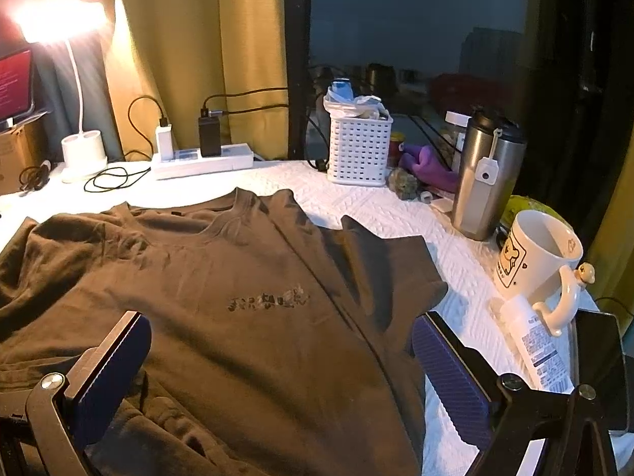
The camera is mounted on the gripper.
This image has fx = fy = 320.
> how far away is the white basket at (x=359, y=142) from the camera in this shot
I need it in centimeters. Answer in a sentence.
Along the camera's viewing axis, the white basket at (x=359, y=142) is 46.2 cm out.
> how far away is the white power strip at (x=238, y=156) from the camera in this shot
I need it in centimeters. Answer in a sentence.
Along the camera's viewing axis, the white power strip at (x=238, y=156) is 54.7 cm out.
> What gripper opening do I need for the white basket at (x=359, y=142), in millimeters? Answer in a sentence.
Width-wise, the white basket at (x=359, y=142) comes in at 94 mm.
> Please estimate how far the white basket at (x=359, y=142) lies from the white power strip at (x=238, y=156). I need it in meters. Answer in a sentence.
Measured in 3D, the distance from the white basket at (x=359, y=142) to the white power strip at (x=238, y=156) is 0.215 m.
